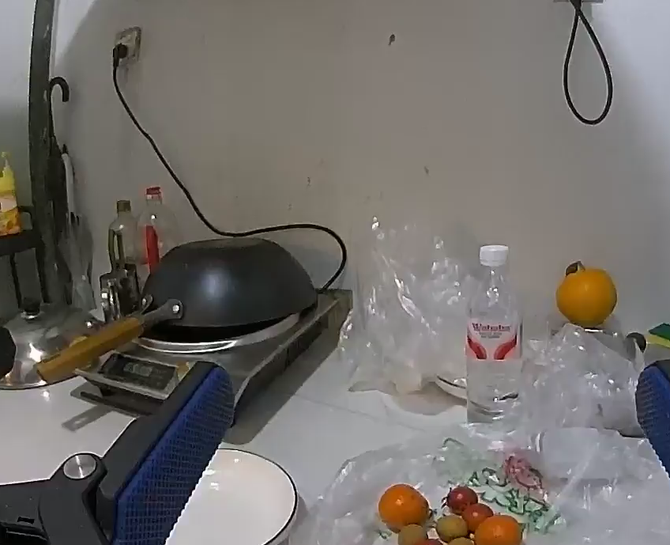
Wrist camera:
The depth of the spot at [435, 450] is 465mm.
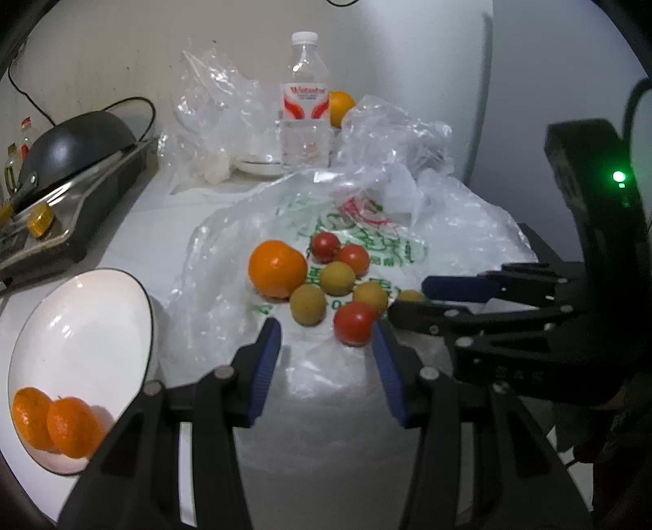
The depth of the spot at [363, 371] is 145mm.
